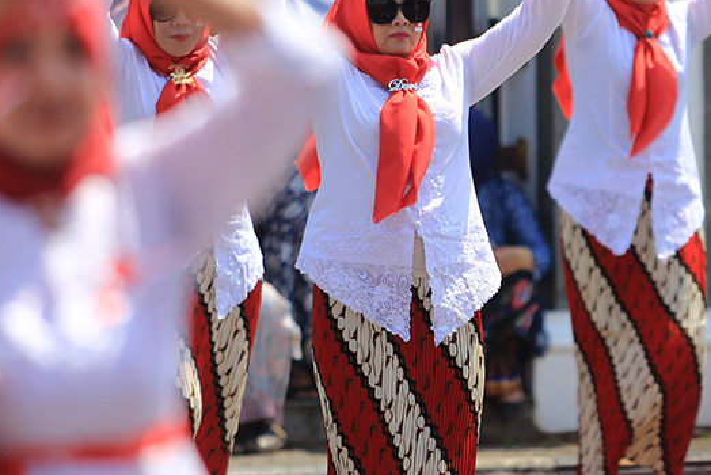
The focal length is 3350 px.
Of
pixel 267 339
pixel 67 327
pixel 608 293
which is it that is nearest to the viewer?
pixel 67 327

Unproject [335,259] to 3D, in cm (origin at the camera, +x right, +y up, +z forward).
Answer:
(-5, -6, 908)

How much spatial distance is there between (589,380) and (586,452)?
264 millimetres

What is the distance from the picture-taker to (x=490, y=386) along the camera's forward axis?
49.0ft

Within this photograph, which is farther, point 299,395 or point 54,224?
point 299,395

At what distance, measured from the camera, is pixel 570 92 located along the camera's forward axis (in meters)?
12.5

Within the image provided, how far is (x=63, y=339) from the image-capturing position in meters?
4.58

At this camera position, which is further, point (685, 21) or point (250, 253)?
point (685, 21)

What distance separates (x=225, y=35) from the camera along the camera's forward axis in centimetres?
504

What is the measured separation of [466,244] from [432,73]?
494 millimetres

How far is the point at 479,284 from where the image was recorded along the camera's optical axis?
30.0ft

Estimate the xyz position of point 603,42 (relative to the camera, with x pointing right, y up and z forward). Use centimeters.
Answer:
(89, 70, 1200)

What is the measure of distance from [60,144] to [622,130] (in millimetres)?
7452

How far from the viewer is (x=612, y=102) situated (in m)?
11.9

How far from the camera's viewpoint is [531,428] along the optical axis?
49.9 feet

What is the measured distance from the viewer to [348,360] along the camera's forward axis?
9.07 m

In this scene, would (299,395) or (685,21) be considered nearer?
(685,21)

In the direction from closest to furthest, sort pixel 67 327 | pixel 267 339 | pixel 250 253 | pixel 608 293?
1. pixel 67 327
2. pixel 250 253
3. pixel 608 293
4. pixel 267 339

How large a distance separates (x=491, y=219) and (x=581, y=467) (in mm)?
3037

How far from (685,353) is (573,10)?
129 cm

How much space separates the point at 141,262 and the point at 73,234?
0.61 feet

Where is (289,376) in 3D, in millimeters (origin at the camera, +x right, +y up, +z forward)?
(-292, -617, 14915)

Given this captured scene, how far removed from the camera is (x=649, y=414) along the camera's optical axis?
39.4ft
